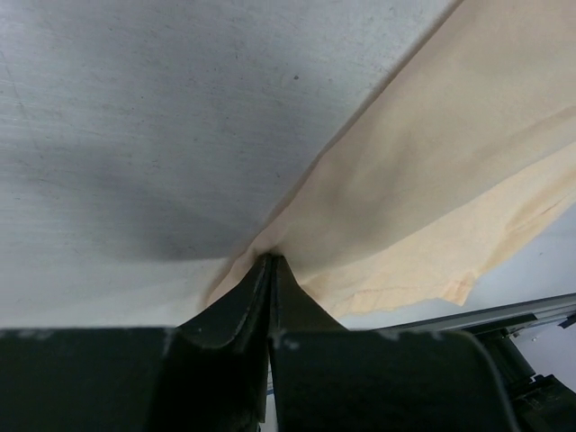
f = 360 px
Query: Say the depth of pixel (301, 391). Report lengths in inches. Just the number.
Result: 1.2
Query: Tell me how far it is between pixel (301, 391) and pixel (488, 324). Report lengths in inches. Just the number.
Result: 19.1
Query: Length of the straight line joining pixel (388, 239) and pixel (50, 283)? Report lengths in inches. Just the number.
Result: 5.6
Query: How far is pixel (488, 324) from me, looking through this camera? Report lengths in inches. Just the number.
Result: 16.9
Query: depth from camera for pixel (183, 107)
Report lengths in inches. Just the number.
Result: 3.7
